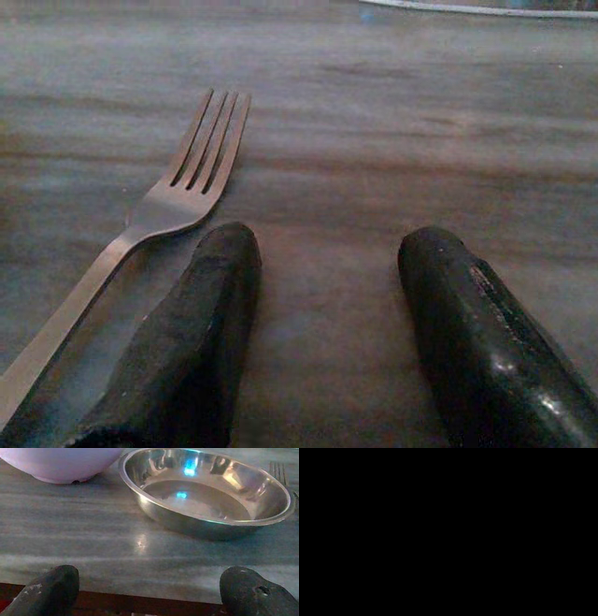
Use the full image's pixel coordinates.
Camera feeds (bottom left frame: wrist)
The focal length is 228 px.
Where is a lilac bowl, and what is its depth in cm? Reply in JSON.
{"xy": [57, 454], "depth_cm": 17.1}
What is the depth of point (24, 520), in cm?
17.2
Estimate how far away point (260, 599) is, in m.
0.072
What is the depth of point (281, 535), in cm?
20.0
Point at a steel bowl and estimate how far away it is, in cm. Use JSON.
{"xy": [207, 487], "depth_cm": 24.4}
